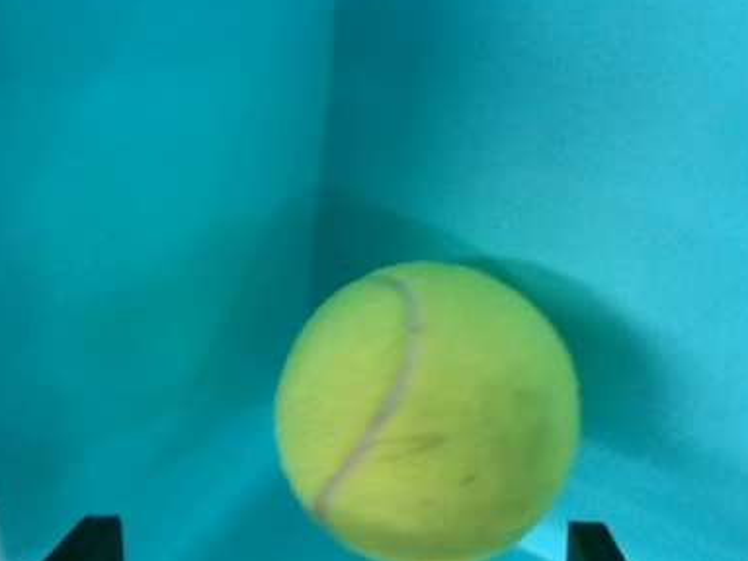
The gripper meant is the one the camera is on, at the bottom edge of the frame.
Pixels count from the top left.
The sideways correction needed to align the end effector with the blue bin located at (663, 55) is 6.1 centimetres to the right.
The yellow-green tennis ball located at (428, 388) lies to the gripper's right.
